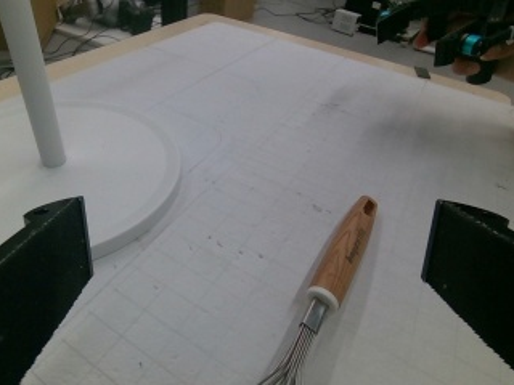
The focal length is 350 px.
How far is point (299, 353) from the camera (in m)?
0.194
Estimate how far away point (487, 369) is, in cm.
19.9
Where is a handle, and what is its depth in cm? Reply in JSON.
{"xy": [342, 252], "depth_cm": 22.5}
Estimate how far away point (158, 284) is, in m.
0.221
